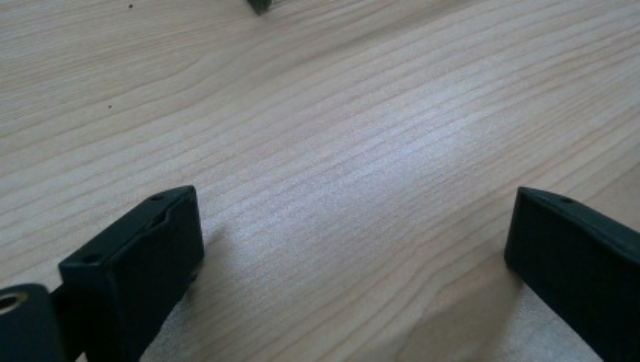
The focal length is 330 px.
### Compute the depth of pixel (107, 207) in camera coordinates.
A: 105 mm
B: 171 mm
A

### Tell me whether pixel (580, 52) is closer to the camera than pixel (313, 266).
A: Yes
B: No
B

### What's the camera's distance to pixel (273, 169)?
A: 40 mm
B: 111 mm
C: 66 mm
B

### 200 mm — is pixel (619, 151) closer than that to the camera?
A: Yes
B: No
A

### Find the distance between pixel (326, 216) and the camera.
A: 103 mm
B: 197 mm
A

### Please report the distance between the lens and pixel (162, 133).
A: 117 mm
B: 82 mm
A

